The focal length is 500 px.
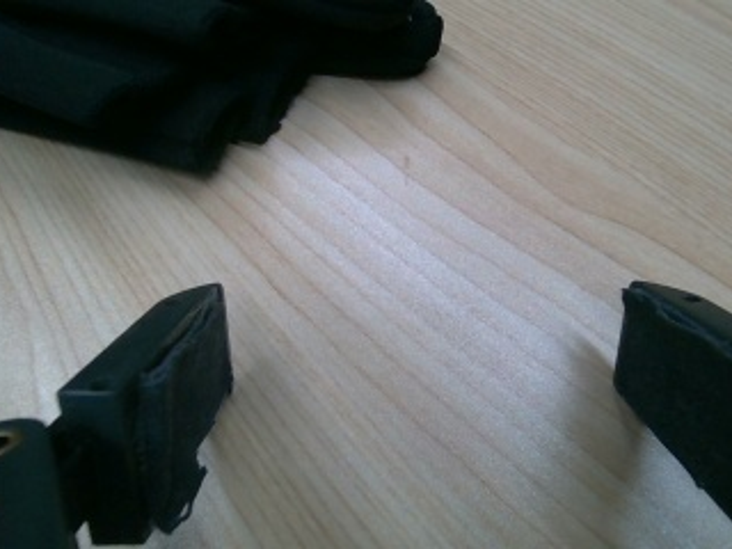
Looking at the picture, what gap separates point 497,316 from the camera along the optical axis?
0.359ft

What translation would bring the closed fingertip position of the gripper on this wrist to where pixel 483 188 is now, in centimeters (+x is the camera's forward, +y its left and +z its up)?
(1.4, -1.8, 3.0)

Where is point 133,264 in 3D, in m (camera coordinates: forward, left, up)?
(0.117, 0.054, 0.002)

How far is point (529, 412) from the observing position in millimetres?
99

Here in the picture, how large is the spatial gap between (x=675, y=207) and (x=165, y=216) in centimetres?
12.8

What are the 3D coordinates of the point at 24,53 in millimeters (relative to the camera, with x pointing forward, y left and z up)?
(120, 81, 53)

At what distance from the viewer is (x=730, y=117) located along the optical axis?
0.452 feet

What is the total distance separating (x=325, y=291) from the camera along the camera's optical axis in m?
0.113

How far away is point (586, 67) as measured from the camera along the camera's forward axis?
0.148 metres

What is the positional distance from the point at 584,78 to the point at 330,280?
100 mm

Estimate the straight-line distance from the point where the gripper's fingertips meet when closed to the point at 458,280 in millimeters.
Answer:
12

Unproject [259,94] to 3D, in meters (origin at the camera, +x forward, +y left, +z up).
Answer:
(0.134, 0.029, 0.048)

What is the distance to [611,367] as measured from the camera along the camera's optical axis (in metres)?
0.103

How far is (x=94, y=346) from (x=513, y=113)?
0.121 m

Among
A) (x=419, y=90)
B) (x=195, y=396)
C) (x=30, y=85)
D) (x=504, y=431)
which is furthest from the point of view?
(x=419, y=90)

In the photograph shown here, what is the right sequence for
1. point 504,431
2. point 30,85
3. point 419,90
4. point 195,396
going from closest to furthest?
point 195,396, point 504,431, point 30,85, point 419,90

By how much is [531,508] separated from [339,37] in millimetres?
128

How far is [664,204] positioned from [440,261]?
0.060 metres

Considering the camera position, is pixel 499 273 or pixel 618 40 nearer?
pixel 499 273

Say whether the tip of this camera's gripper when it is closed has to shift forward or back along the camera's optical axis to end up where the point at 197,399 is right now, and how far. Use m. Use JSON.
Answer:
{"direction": "back", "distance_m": 0.037}

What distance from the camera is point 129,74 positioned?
0.388 feet

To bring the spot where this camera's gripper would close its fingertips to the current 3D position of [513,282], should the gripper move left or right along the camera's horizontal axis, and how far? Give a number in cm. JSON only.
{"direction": "right", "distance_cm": 2.2}

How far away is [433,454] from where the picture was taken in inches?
3.77

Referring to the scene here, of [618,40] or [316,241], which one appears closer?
[316,241]

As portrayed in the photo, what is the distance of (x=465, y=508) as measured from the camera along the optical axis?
9.1 cm

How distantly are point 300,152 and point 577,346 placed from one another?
8.4 cm
